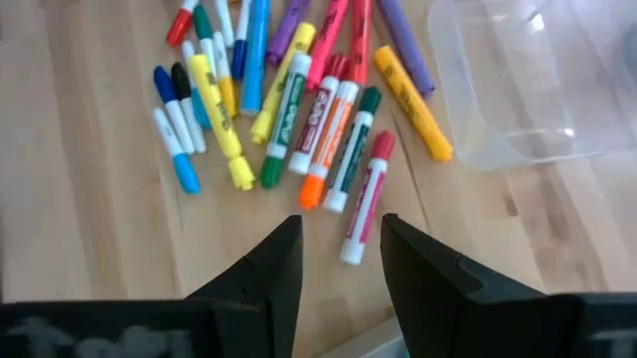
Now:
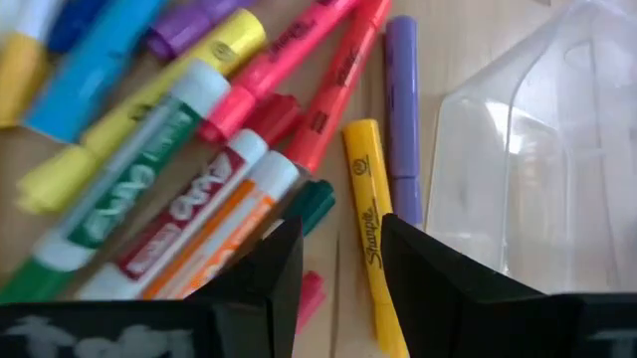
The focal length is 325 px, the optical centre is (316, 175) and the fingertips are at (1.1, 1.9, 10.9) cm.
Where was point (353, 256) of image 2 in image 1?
[403, 118]
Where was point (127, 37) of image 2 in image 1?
[259, 58]
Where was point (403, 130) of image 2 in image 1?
[406, 43]
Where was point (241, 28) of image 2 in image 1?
[303, 31]
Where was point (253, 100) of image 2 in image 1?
[323, 62]
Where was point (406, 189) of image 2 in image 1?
[419, 73]
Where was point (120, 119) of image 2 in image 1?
[274, 93]
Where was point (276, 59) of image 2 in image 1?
[325, 38]
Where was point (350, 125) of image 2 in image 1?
[375, 53]
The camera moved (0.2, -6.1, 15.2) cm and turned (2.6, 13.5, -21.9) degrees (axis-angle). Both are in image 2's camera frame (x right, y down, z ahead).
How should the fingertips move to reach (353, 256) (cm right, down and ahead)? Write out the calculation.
In image 1: (403, 118)
Lens distortion: small
With the camera's turn undone = (403, 118) rotated by (-2.6, -13.5, 21.9) degrees = (337, 156)
Disparity in y = 156 − 256 = -100 px
Pixels from centre = 156 − 175 = -19 px
Depth = (focal length × move down − pixels from centre × move ahead) ÷ disparity = (325 × (-6.1) − (-19) × 15.2) ÷ (-100) = (-1982.5 − (-288.8)) ÷ (-100) = -1693.7 ÷ (-100) = 16.9 cm
Right of the camera = (x − centre x) × depth ÷ focal length = (353 − 316) × 16.9 ÷ 325 = 1.9 cm
Down from the camera = (y − centre y) × depth ÷ focal length = (256 − 175) × 16.9 ÷ 325 = 4.2 cm
Offset = (right, down, depth) − fingertips = (1.9, 4.2, 16.9) − (1.1, 1.9, 10.9) = (0.8, 2.3, 6.0) cm
Between the fingers? no
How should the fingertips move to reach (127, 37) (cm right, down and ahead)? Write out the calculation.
In image 1: (259, 58)
Lens distortion: small
With the camera's turn undone = (259, 58) rotated by (-2.6, -13.5, 21.9) degrees = (227, 40)
Disparity in x = 227 − 127 = 100 px
Pixels from centre = 227 − 316 = -89 px
Depth = (focal length × move right − pixels from centre × move ahead) ÷ disparity = (325 × 0.2 − (-89) × 15.2) ÷ 100 = (65 − (-1352.8)) ÷ 100 = 1417.8 ÷ 100 = 14.2 cm
Right of the camera ≈ -8.4 cm
Down from the camera ≈ -6.1 cm
Offset = (right, down, depth) − fingertips = (-8.4, -6.1, 14.2) − (1.1, 1.9, 10.9) = (-9.5, -8.0, 3.3) cm
Between the fingers? no
